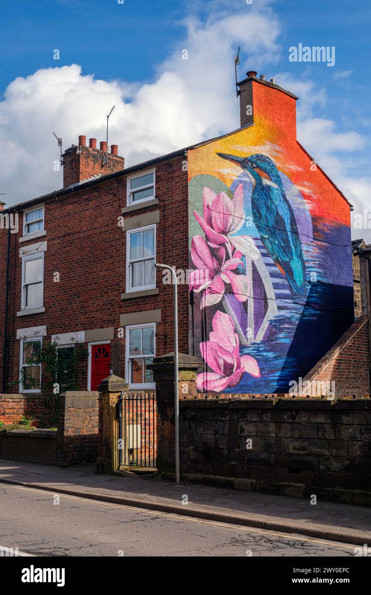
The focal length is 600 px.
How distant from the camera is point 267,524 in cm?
833

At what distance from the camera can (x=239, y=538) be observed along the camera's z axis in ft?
25.2

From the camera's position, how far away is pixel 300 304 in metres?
19.9

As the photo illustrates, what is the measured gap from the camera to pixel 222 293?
17.3 meters

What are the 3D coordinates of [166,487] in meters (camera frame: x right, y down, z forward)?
(-0.37, 3.61, 11.36)

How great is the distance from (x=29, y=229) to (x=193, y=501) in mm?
14923

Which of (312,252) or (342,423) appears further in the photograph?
(312,252)

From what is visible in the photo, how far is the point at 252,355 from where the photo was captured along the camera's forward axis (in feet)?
58.4

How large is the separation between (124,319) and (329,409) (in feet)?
31.2

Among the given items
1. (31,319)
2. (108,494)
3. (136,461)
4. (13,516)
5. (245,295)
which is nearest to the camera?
(13,516)

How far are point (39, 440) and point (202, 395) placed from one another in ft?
14.1

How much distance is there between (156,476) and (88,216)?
10383 millimetres

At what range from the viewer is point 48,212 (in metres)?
21.5

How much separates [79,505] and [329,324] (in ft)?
43.3

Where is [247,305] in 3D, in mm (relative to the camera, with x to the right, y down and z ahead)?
(1860, 251, 18016)

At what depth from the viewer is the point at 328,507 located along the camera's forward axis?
30.4 feet

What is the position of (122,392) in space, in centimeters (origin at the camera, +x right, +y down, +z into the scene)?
(-144, 218, 1378)

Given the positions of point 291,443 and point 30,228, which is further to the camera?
point 30,228

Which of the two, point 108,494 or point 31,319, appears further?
point 31,319

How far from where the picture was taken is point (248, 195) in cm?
1894

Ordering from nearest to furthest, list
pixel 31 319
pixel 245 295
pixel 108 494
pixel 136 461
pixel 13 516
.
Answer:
pixel 13 516, pixel 108 494, pixel 136 461, pixel 245 295, pixel 31 319

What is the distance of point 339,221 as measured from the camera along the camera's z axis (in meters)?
22.4

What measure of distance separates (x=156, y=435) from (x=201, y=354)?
369 centimetres
